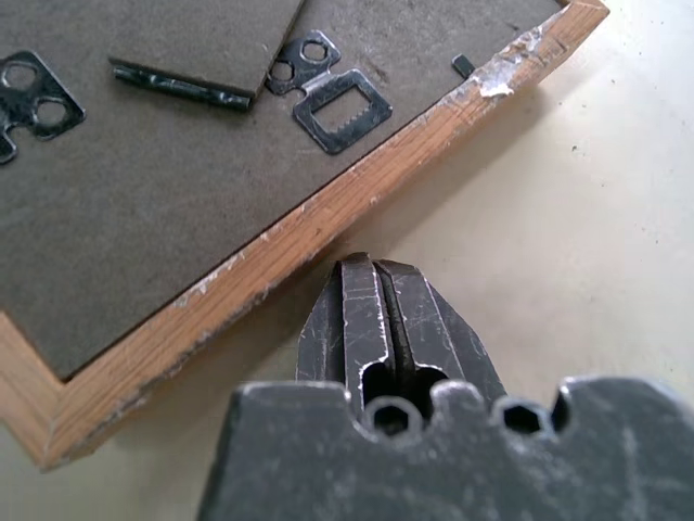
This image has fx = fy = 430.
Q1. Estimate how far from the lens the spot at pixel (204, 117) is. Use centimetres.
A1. 9.6 cm

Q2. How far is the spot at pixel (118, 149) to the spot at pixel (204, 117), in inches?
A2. 0.8 in

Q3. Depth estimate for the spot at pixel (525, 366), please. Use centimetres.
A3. 11.1 cm

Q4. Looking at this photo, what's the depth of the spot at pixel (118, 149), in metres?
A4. 0.090 m

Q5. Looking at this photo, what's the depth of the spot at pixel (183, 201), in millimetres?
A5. 89 mm

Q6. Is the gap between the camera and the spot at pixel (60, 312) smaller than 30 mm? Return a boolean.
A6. false

